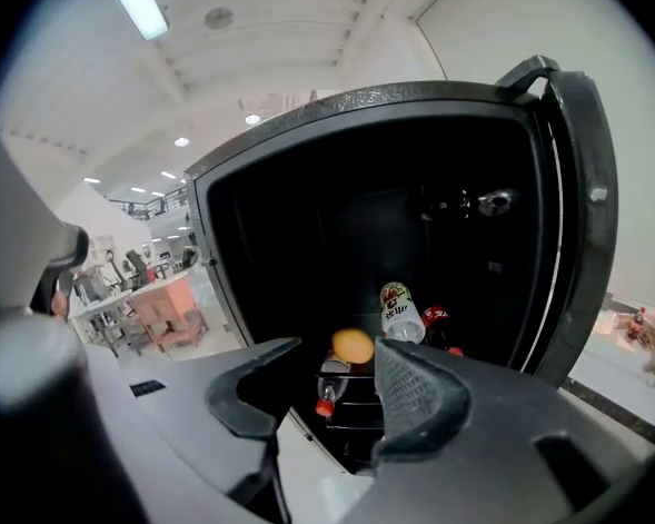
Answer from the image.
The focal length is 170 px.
Which is farther away in this picture, the point at column 371, row 259 or the point at column 254, row 147? Tell me briefly.
Answer:
The point at column 371, row 259 is the more distant one.
So is the point at column 260, row 130 further from the camera than 8.6 centimeters, would you say? Yes or no?
Answer:
Yes.
Is the point at column 286, row 112 nearer to the point the photo was taken from than the point at column 198, row 322? Yes or no?
Answer:
Yes.
Please identify which of the point at column 330, row 116 and the point at column 374, row 297 is nearest the camera. Tell me briefly.
Answer:
The closer one is the point at column 330, row 116.
